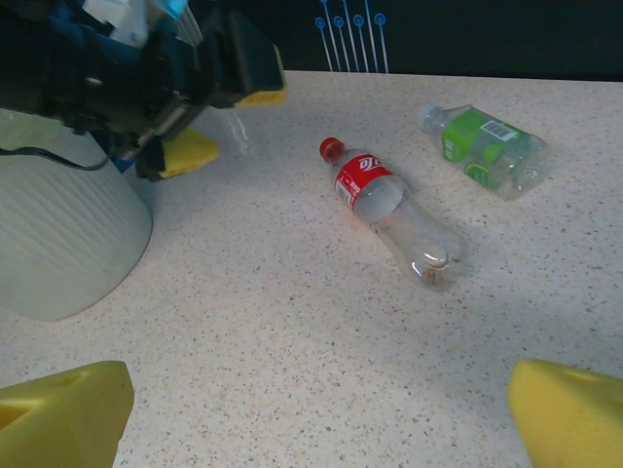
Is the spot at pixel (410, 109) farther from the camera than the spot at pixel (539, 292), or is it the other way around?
the spot at pixel (410, 109)
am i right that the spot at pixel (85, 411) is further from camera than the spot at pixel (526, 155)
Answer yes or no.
no
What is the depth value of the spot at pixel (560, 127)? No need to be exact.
about 44cm
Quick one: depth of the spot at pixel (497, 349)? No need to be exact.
about 31cm
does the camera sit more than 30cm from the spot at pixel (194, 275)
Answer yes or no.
yes
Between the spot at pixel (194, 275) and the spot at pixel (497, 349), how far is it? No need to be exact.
about 34cm
